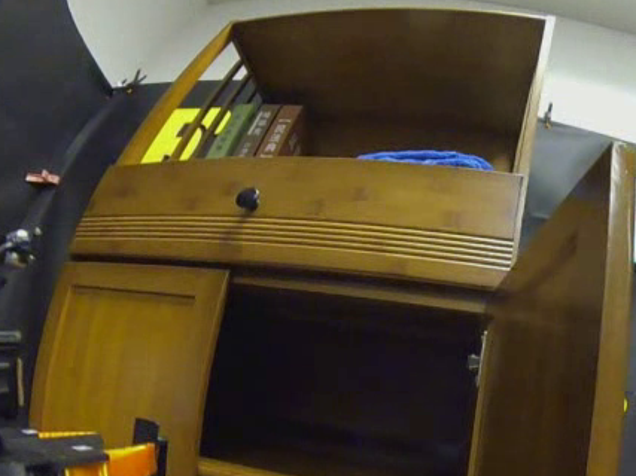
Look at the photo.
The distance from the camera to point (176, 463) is 436 millimeters.
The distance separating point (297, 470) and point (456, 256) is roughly 380 millimeters.
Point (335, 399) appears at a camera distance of 885 millimeters.
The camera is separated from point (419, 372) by 868 millimeters.
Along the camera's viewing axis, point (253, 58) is 1139 millimeters out.
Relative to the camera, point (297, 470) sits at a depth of 577 millimeters.
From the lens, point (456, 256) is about 486 millimeters away.
